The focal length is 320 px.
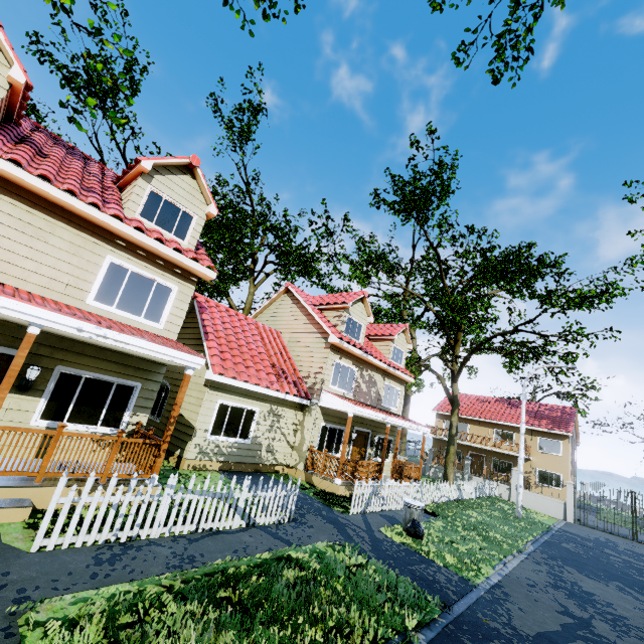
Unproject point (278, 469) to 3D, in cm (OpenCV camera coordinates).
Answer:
(-190, 638, 1395)

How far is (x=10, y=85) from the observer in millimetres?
7164

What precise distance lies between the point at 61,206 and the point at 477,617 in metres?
12.7

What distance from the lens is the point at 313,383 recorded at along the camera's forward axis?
15.2 meters

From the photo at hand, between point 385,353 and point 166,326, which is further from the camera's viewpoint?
point 385,353

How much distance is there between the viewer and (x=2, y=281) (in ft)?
23.0

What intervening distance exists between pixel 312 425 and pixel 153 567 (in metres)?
9.55

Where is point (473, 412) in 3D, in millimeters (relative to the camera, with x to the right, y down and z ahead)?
(17490, 10401, 37188)

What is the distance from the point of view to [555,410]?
3528cm

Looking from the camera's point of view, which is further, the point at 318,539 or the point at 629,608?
the point at 629,608

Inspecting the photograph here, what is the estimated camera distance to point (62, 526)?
217 inches

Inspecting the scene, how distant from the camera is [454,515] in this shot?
13602mm

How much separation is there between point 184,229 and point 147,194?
1350mm

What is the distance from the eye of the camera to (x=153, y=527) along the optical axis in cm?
601

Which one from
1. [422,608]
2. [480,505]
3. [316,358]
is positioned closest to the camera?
[422,608]

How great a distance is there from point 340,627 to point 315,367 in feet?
36.2

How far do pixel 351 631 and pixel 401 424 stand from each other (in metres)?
12.1

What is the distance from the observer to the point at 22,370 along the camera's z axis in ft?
23.7

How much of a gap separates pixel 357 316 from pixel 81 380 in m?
12.1

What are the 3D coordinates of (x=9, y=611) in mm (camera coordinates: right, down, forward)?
(-3508, 3248, 3615)

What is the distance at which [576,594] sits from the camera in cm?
856

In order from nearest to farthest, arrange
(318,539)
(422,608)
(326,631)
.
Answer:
(326,631), (422,608), (318,539)

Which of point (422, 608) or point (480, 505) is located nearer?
point (422, 608)
